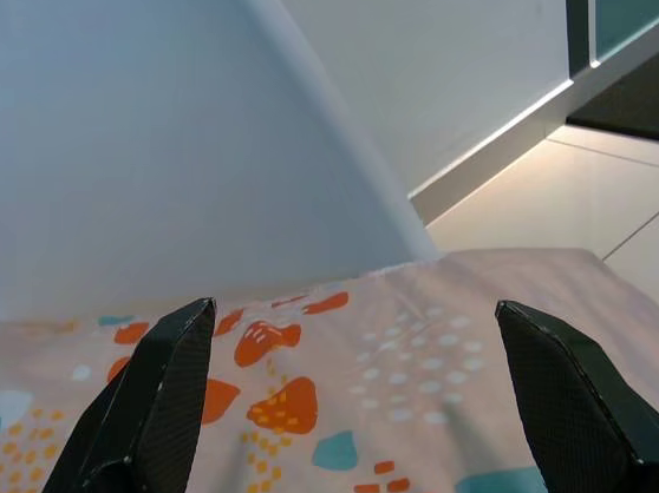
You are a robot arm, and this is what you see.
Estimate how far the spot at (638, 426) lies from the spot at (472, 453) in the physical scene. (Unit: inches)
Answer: In the real scene, the spot at (472, 453) and the spot at (638, 426) are separated by 4.6 inches, point to point.
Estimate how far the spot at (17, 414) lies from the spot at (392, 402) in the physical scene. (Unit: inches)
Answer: In the real scene, the spot at (392, 402) and the spot at (17, 414) are separated by 8.8 inches, point to point.
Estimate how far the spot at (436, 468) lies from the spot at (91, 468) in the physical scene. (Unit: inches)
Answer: In the real scene, the spot at (91, 468) and the spot at (436, 468) are separated by 5.5 inches, point to point.
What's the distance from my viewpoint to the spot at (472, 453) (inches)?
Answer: The z-distance from the camera to the spot at (472, 453) is 6.9 inches.
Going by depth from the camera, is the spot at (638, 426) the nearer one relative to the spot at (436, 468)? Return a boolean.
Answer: True
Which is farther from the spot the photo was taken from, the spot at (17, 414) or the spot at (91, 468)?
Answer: Comparing the spot at (17, 414) with the spot at (91, 468), the object at greater depth is the spot at (17, 414).
